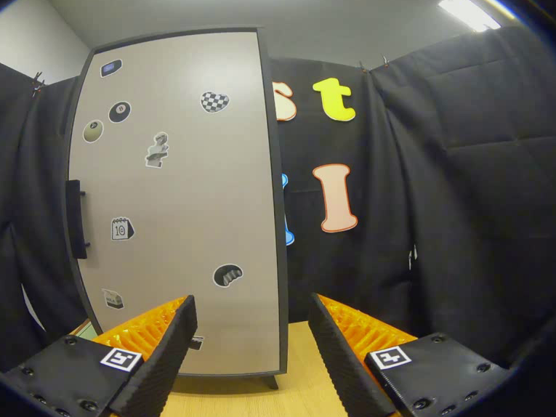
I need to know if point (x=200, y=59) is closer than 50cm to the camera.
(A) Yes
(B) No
(A) Yes
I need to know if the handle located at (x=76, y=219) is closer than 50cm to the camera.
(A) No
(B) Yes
(B) Yes
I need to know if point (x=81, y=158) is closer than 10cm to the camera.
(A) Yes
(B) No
(B) No
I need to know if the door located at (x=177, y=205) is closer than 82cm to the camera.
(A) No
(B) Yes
(B) Yes
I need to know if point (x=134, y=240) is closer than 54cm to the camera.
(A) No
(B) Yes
(B) Yes
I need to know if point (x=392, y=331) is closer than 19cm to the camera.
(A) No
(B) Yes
(B) Yes
